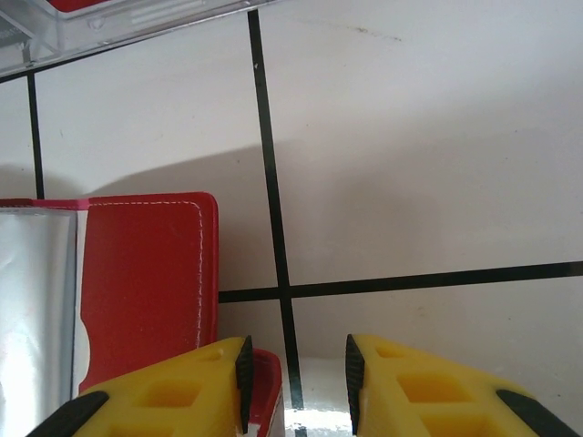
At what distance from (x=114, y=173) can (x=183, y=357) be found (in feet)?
0.289

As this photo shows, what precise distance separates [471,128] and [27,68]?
0.173 meters

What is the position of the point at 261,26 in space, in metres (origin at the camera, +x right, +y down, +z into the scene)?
(-0.010, -0.067, 0.122)

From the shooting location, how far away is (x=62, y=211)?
129mm

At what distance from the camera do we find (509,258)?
3.98 inches

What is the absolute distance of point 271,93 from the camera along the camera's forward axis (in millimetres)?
121

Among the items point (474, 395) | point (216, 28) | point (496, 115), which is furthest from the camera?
point (216, 28)

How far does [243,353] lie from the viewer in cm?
8.1

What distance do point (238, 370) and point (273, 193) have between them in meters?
0.060

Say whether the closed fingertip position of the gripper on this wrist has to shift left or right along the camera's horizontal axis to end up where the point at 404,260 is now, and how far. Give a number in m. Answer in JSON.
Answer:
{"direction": "right", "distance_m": 0.032}

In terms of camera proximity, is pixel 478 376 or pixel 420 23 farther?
pixel 420 23

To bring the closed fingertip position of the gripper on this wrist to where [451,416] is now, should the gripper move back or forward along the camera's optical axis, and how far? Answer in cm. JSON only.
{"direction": "back", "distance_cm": 3.6}

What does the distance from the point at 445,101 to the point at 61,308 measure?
0.481 feet

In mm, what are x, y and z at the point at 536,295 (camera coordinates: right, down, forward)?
(68, 20, 99)

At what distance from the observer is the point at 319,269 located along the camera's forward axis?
4.55 inches

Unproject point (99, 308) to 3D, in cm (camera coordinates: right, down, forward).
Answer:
(-6.1, 2.7, 11.3)

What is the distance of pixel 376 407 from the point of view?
0.063 meters

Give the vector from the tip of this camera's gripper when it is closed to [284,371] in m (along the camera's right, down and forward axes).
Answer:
(-0.004, 0.015, 0.025)

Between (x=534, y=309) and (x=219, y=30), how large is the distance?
134 millimetres

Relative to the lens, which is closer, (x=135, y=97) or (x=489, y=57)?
(x=489, y=57)

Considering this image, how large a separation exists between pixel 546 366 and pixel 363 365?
6.2cm

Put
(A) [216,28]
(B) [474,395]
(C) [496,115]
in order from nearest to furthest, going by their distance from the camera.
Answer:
(B) [474,395] < (C) [496,115] < (A) [216,28]

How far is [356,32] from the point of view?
11.4 cm

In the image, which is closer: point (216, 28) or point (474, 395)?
point (474, 395)

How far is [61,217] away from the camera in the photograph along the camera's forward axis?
0.129 metres

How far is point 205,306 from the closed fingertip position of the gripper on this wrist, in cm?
2.9

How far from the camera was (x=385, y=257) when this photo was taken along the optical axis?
11.0cm
